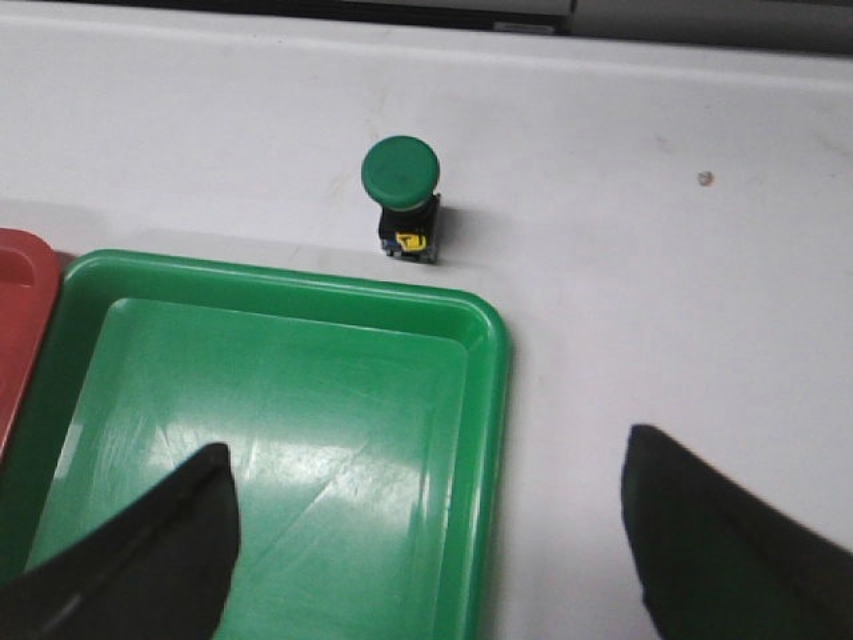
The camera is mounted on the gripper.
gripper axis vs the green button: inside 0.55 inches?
No.
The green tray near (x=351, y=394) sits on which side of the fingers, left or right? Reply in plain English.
Left, I think.
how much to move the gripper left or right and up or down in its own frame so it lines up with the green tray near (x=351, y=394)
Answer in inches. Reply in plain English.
Shift 1.7 inches left and 4.0 inches down.
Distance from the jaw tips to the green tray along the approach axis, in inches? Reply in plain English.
About 8.7 inches, forward only.
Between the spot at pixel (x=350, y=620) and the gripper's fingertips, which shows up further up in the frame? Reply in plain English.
The gripper's fingertips are further up in the frame.
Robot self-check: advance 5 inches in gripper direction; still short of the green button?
Yes.
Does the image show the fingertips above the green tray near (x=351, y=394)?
No.
